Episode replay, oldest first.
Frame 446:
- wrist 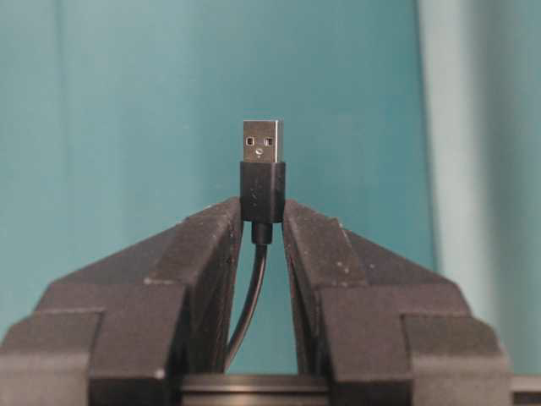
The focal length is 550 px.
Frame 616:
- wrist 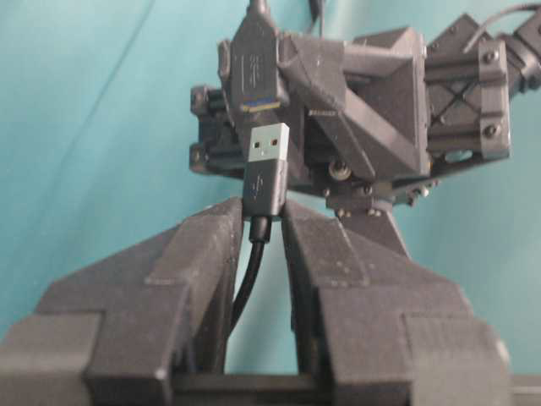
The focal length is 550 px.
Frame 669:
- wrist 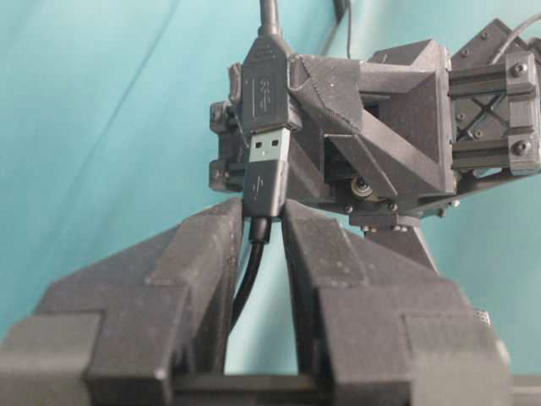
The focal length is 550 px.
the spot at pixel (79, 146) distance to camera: 308 mm
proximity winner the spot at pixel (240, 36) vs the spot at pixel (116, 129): the spot at pixel (116, 129)
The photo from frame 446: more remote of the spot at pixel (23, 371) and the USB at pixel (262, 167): the USB at pixel (262, 167)
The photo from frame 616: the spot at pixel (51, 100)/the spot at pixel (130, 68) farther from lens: the spot at pixel (130, 68)
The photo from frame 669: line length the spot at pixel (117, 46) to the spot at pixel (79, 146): 59 mm
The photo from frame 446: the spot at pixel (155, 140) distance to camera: 320 mm
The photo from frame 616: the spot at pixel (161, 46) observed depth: 356 mm
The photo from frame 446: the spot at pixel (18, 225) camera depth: 276 mm
